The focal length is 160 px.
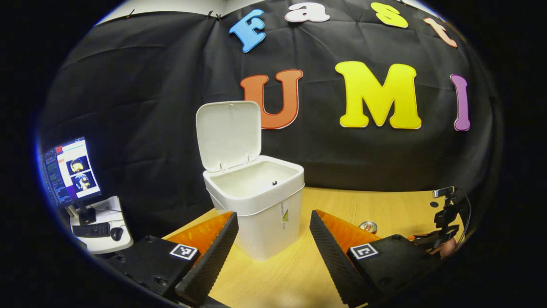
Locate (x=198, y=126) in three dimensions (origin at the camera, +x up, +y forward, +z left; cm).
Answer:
(7.2, 32.7, 17.3)

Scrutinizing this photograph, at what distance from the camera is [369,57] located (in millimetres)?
400

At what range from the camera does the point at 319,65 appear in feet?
1.675

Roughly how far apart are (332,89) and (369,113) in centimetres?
17.7

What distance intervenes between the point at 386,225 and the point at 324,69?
2.274 ft

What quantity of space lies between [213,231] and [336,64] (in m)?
0.657

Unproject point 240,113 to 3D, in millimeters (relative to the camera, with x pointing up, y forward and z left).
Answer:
(120, 397, 88)

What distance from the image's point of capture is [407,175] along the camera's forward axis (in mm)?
465

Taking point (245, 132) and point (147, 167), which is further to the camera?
point (147, 167)

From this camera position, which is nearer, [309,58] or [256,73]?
[309,58]

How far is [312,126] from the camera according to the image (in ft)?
1.958

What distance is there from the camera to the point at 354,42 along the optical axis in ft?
1.318

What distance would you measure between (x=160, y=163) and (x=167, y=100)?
1.277ft

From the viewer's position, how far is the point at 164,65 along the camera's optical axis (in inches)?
21.69

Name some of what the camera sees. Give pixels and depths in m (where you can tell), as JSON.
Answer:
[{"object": "white garbage bin", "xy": [259, 209], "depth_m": 0.270}, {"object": "lit monitor", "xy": [69, 170]}]

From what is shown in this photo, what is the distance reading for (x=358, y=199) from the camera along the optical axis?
22.23 inches

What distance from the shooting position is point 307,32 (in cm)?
47.8

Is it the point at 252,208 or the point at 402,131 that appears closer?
the point at 252,208
